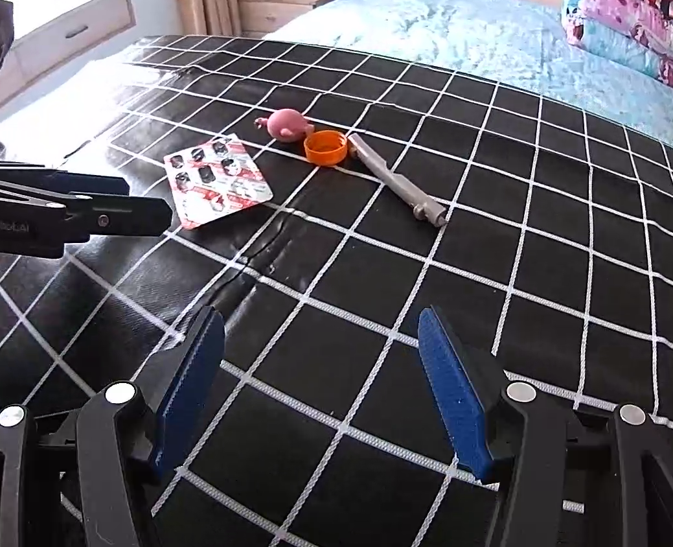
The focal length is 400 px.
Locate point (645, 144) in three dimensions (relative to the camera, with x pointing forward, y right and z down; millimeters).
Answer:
(290, 307, -114)

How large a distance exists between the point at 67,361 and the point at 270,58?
37.2cm

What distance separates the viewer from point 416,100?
0.329 meters

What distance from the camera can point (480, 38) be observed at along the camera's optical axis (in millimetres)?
1036

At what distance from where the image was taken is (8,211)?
10.8 cm

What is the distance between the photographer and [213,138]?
0.969ft

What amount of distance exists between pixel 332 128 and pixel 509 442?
0.898 ft

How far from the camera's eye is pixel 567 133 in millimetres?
296

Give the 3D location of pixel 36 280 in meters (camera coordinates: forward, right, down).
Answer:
(0.203, -0.191, 0.012)

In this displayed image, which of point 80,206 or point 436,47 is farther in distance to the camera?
point 436,47

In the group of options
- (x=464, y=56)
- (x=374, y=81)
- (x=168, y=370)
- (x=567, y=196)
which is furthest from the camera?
(x=464, y=56)

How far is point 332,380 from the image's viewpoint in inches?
6.75

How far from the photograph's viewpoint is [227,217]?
236 millimetres

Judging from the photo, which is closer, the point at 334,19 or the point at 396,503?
the point at 396,503

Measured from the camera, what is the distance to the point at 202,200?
0.767 ft

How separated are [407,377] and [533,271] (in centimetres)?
9.8

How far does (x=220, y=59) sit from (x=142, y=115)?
0.133 m

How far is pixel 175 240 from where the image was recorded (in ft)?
0.736

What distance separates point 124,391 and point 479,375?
0.078m

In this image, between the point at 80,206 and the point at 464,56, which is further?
the point at 464,56

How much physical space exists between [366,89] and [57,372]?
0.336m

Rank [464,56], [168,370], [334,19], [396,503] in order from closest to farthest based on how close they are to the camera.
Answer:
[168,370] → [396,503] → [464,56] → [334,19]

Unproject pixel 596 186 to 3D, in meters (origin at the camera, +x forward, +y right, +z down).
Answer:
(0.250, 0.198, -0.059)
